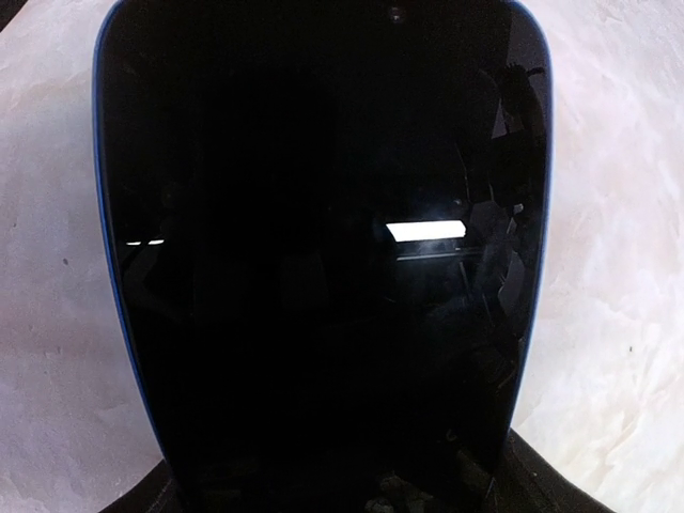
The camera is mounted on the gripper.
So how far away from us is the spot at pixel x=446, y=470 in this picture?
A. 3.0 inches B. 5.5 inches
A
What is the depth value of the spot at pixel x=109, y=305?
A. 1.7 inches B. 2.5 inches C. 1.1 inches D. 3.7 inches
D
Please report the distance between the lens and the spot at pixel x=571, y=161.
A. 8.1 inches B. 5.1 inches
B
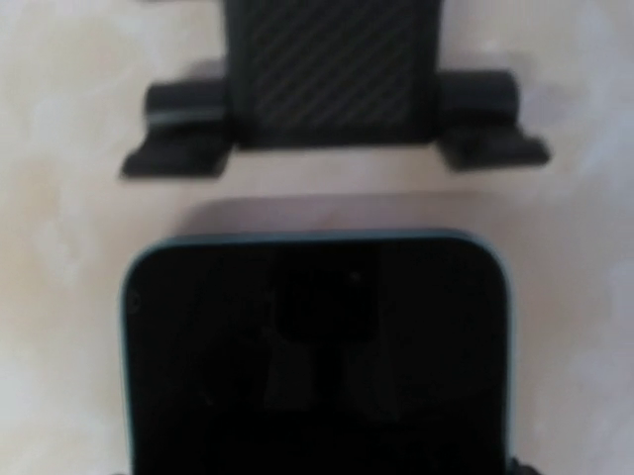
So how far away from us is the spot at pixel x=558, y=235 in this picture?
A. 3.8 inches B. 1.8 inches C. 0.8 inches
A
What is the depth value of the spot at pixel x=196, y=160?
A. 3.0 inches B. 0.5 inches C. 0.9 inches D. 1.7 inches
A
Please report the distance between the lens and the spot at pixel x=360, y=187.
A. 3.8 inches B. 1.4 inches C. 2.3 inches
A
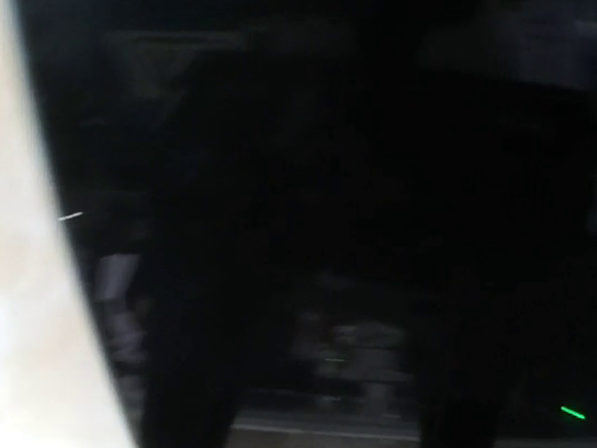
So how far away from us is the spot at pixel x=583, y=98 in this picture?
A. 2.1 inches B. 3.8 inches
B
What is the depth value of the spot at pixel x=378, y=60?
A. 4.0 inches B. 1.9 inches
A
Please report the distance between the lens and the spot at pixel x=169, y=299.
A. 3.8 inches B. 2.1 inches C. 6.9 inches
A
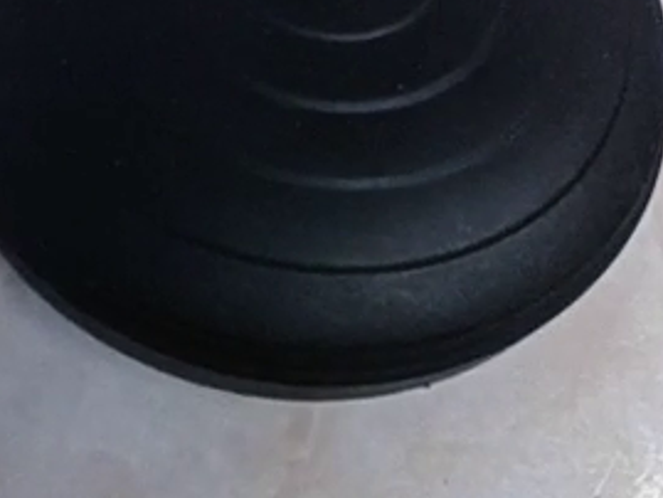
So how far away from us is the spot at pixel x=158, y=435 in this picture?
A. 9.5 inches B. 6.4 inches C. 4.3 inches D. 14.2 inches
C
What is the depth value of the spot at pixel x=232, y=131?
A. 5.8 inches B. 8.4 inches C. 4.0 inches
C
Please report the distance between the lens and the spot at pixel x=605, y=195.
A. 2.1 inches B. 4.5 inches
B
